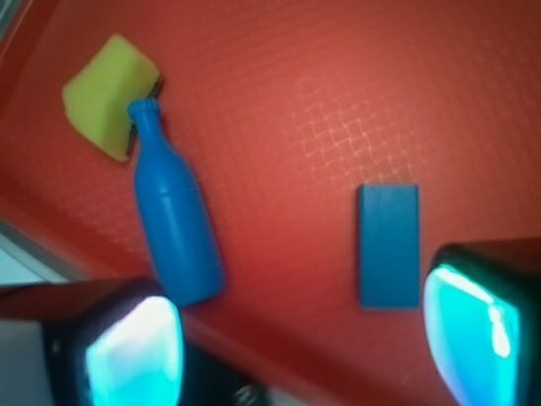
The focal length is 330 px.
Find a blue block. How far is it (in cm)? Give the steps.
Pixel: (388, 246)
Edges: (389, 184), (389, 309)
Apparent span = 309 - 184 = 125 px
Physical span ≈ 6.4 cm
Depth = focal length · physical span / apparent span = 330 · 6.4 / 125 = 16.9 cm
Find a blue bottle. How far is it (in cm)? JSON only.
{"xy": [173, 210], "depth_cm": 16.4}
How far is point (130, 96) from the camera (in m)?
0.18
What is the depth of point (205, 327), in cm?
16.8
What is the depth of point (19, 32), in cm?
20.3
